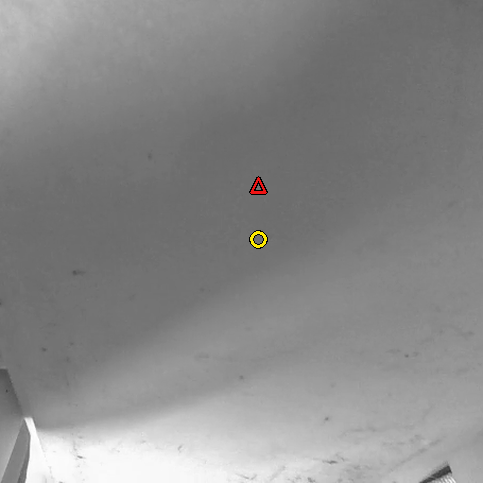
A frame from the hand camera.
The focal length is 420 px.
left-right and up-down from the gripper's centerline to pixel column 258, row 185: 0 cm right, then 5 cm up
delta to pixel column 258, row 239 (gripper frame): 0 cm right, then 4 cm up, then 1 cm back
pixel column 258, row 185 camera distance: 7 cm
